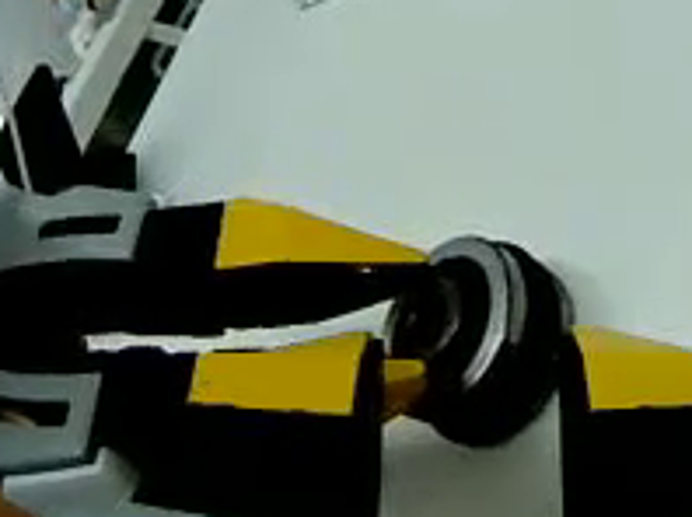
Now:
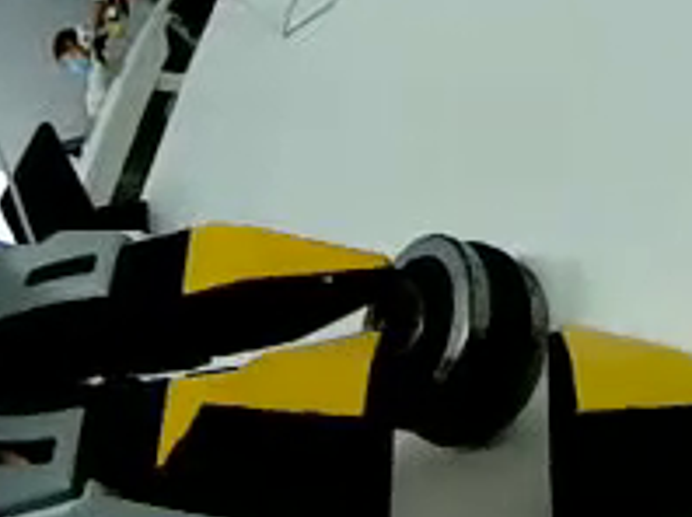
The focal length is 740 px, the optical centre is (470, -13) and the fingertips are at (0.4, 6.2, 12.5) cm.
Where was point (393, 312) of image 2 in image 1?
[424, 307]
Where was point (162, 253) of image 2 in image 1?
[192, 223]
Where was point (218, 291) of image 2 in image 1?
[252, 269]
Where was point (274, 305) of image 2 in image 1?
[303, 288]
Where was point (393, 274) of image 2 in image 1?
[428, 270]
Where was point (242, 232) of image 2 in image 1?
[275, 211]
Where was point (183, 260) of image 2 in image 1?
[216, 234]
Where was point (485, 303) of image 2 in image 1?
[521, 307]
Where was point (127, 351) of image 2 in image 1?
[134, 311]
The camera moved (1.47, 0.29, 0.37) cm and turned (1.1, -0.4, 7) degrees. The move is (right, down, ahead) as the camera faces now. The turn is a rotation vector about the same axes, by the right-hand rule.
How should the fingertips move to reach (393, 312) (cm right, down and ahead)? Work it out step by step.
Match in image 1: (424, 307)
Lens distortion: large, but it mostly cancels out here
With the camera's turn undone = (424, 307) rotated by (-1.1, 0.4, -7) degrees = (469, 327)
Parallax in x = 469 − 393 = 76 px
Pixels from centre = 469 − 470 = -1 px
Depth = (focal length × move right − pixels from centre × move ahead) / parallax = (740 × 1.47 − (-1) × 0.37) / 76 = (1087.8 − (-0.37)) / 76 = 1088.17 / 76 = 14.3 cm
Right of the camera ≈ -1.6 cm
Down from the camera ≈ 6.8 cm
From the fingertips = (right, down, depth) − fingertips = (-1.6, 6.8, 14.3) − (0.4, 6.2, 12.5) = (-2.0, 0.6, 1.8) cm
Would the fingertips close on that exact spot? no
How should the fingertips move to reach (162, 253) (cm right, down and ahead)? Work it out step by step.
Match in image 1: (192, 223)
Lens distortion: too large to triangulate
Estimated depth ≈ 15.3 cm
Right of the camera ≈ -7.1 cm
Down from the camera ≈ 6.2 cm
From the fingertips = (right, down, depth) − fingertips = (-7.1, 6.2, 15.3) − (0.4, 6.2, 12.5) = (-7.5, 0.0, 2.8) cm
Would the fingertips close on that exact spot? no
